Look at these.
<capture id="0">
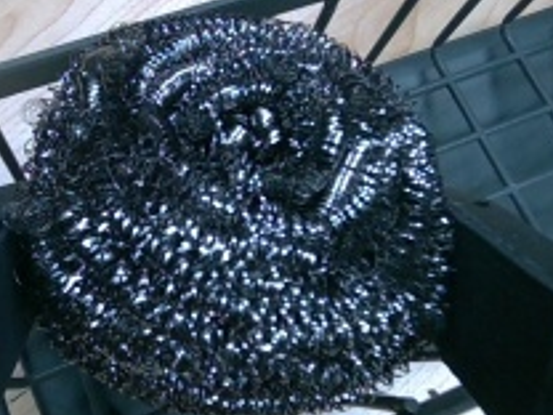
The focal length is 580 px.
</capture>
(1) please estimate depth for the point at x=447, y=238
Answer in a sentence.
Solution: Its depth is about 9.0 centimetres.
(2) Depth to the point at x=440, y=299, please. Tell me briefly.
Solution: About 9.0 centimetres from the camera.
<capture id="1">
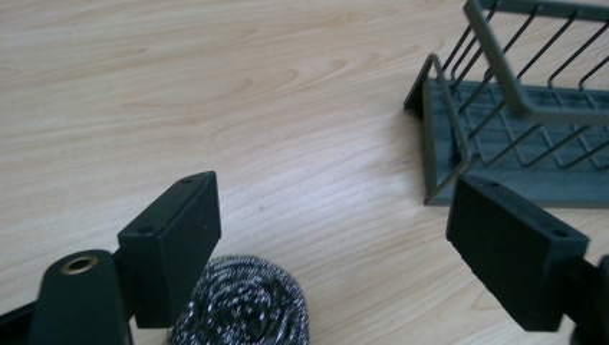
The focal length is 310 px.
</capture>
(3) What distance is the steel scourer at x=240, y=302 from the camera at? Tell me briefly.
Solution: 14.8 centimetres, roughly.
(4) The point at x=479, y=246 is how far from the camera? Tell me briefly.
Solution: Roughly 8.5 centimetres.
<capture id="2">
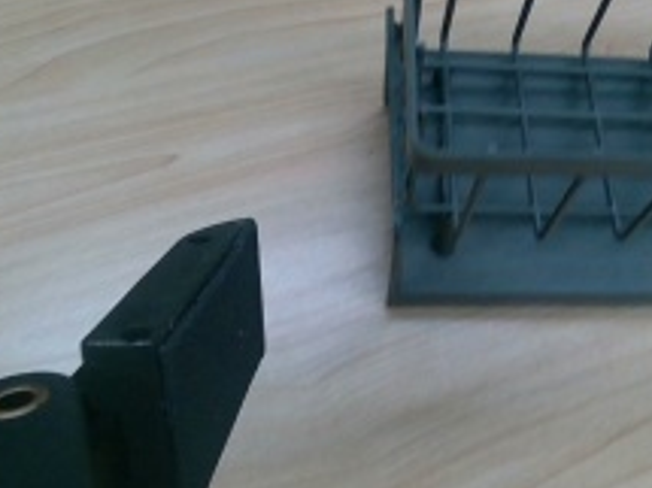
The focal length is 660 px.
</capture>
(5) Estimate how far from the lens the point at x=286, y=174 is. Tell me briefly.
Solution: Close to 27.0 centimetres.
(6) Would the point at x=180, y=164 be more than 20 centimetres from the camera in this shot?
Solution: Yep
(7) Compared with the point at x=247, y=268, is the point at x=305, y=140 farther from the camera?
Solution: Yep
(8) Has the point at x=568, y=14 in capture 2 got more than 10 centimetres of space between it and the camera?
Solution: Yep
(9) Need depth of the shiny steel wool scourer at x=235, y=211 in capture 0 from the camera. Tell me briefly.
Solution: 7.5 centimetres or so.
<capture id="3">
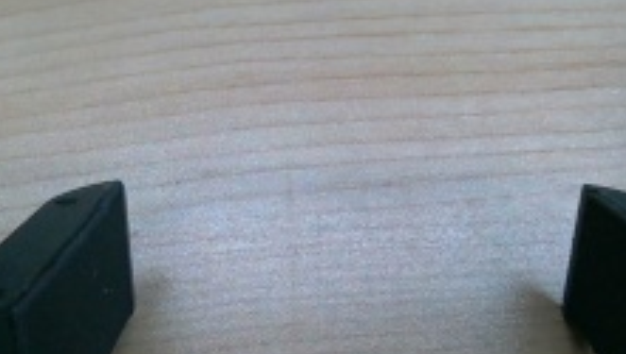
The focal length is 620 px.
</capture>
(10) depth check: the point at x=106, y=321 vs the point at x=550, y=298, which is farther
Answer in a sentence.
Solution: I think the point at x=550, y=298.
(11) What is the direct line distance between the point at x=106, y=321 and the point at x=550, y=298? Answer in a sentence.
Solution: The distance is about 7.4 centimetres.
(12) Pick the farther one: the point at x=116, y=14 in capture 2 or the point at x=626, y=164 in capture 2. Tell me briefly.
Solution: Looks like the point at x=116, y=14 in capture 2.
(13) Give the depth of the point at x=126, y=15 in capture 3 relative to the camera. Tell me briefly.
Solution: Looks like 13.7 centimetres.
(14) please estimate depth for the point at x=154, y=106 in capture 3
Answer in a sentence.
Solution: I'd say 12.4 centimetres.
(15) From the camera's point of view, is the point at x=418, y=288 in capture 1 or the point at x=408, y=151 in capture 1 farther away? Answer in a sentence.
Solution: My answer is the point at x=408, y=151 in capture 1.
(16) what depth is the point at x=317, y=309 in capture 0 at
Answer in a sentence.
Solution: I'd estimate 7.7 centimetres.
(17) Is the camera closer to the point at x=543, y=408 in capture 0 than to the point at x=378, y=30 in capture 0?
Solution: Yep
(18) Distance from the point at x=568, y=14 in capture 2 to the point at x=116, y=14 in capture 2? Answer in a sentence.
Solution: I get 21.1 centimetres.
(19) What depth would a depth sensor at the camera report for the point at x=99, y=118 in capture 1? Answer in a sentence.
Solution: It's roughly 22.8 centimetres from the lens.
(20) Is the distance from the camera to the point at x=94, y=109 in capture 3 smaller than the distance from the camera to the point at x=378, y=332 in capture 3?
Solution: Nope
